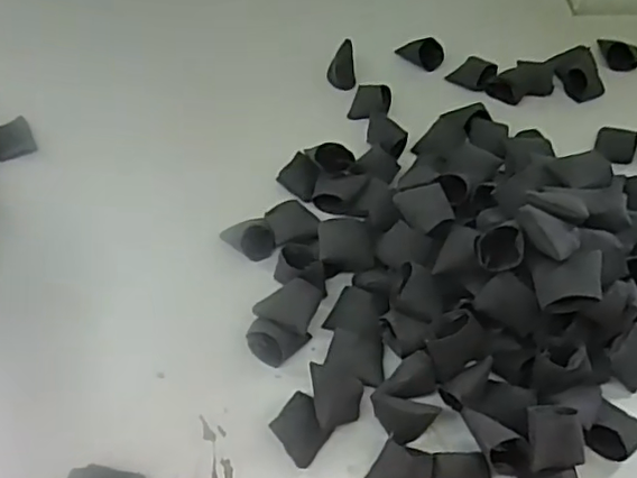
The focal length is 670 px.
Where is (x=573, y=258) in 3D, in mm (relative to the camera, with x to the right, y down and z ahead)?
(163, 13, 427)

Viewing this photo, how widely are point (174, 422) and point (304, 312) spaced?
11.6cm

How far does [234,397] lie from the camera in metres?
0.461

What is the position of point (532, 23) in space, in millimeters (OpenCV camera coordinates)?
(232, -234, 724)

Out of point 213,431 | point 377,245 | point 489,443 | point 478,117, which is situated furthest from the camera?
point 478,117

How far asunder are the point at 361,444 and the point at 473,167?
0.775ft

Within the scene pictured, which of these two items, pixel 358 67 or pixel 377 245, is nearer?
pixel 377 245

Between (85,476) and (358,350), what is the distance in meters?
0.192

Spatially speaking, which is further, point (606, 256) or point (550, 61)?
point (550, 61)

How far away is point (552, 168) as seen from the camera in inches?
20.56

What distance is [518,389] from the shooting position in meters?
0.443

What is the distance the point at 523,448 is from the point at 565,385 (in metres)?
0.054

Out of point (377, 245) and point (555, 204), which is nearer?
point (555, 204)

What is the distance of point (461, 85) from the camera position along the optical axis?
0.655m

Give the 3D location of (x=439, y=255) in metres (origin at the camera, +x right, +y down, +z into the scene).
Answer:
(0.086, 0.012, 0.476)

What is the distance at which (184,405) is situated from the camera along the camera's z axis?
1.496ft

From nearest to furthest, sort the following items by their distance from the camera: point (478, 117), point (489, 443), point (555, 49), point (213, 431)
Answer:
point (489, 443), point (213, 431), point (478, 117), point (555, 49)

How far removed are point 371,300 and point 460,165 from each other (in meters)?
0.146

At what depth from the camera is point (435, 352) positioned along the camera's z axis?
1.456 feet

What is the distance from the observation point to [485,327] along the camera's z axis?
463mm

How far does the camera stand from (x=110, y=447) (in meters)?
0.438

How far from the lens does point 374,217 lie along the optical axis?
525mm

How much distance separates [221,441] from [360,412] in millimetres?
95
